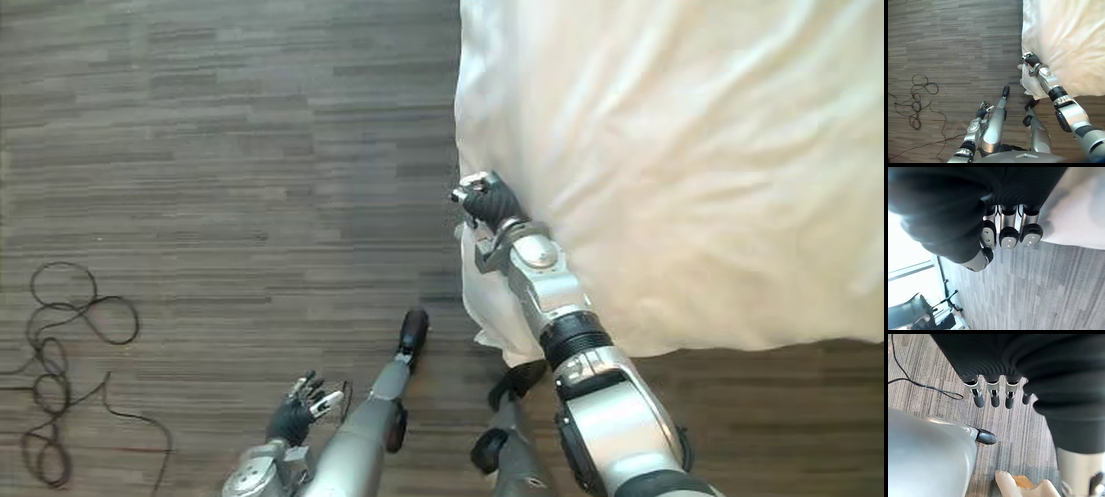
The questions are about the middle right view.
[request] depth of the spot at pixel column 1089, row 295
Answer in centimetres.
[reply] 48.4 centimetres.
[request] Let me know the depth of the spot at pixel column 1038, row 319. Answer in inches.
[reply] 29.9 inches.
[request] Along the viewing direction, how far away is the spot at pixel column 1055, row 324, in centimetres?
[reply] 67.0 centimetres.
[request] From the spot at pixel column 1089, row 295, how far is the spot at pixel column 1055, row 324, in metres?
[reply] 0.331 metres.
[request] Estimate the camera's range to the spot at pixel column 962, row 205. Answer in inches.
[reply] 2.1 inches.
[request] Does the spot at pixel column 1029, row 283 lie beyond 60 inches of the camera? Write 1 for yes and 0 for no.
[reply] 0
